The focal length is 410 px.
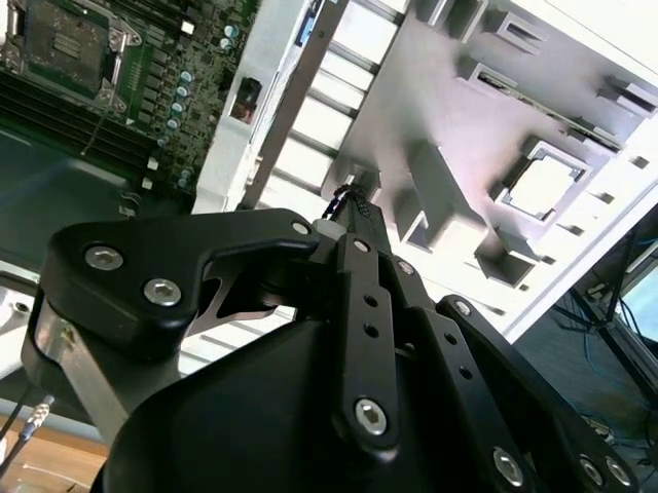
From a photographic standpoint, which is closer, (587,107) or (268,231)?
(268,231)

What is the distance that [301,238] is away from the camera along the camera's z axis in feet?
0.368

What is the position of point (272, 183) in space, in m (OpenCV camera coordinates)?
(-0.052, -0.057, 0.386)

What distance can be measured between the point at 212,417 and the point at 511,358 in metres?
0.080

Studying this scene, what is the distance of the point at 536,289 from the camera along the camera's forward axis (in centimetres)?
44.0

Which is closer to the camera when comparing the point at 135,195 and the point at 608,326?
the point at 135,195

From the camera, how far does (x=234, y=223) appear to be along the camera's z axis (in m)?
0.105

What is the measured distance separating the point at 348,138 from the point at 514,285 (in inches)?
8.20

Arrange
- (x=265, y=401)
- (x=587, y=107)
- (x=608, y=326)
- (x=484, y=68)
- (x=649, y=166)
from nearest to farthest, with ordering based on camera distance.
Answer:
(x=265, y=401), (x=484, y=68), (x=587, y=107), (x=649, y=166), (x=608, y=326)

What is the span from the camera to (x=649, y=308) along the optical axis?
1.318m

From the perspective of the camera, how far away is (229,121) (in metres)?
0.186

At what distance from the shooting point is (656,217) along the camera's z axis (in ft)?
4.038

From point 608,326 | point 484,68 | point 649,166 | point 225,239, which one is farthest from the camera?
point 608,326

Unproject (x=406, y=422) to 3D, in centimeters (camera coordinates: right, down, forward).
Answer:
(1.5, 3.4, 7.7)

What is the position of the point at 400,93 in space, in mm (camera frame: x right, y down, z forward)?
(60, -123, 334)

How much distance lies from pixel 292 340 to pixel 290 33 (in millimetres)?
135

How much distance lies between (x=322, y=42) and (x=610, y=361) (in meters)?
1.852

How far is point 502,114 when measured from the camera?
339 millimetres

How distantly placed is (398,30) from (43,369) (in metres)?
0.318

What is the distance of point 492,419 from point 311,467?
3.7cm

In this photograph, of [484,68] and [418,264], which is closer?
[484,68]

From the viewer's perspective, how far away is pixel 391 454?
0.203 ft

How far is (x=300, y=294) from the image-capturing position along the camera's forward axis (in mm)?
115
